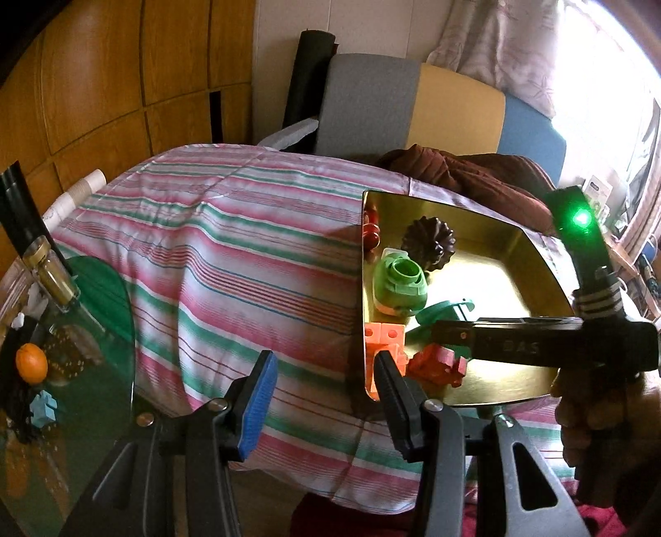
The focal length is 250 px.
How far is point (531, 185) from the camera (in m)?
0.486
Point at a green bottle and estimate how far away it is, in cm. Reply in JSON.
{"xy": [398, 282], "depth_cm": 21.6}
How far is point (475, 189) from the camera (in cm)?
46.2
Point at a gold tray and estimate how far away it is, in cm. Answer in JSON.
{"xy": [496, 269], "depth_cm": 31.8}
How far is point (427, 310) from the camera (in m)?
0.214
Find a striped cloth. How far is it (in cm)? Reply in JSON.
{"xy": [232, 247], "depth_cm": 30.6}
